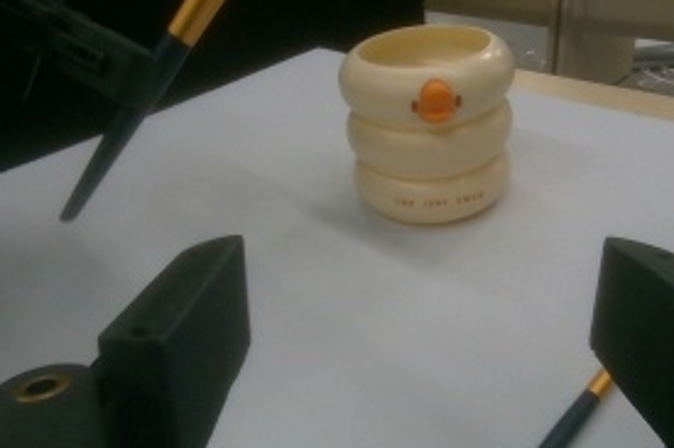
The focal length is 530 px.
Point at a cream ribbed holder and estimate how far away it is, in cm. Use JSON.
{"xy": [427, 72], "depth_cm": 27.6}
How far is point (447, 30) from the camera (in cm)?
34.1
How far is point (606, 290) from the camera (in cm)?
9.9
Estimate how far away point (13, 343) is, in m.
0.29
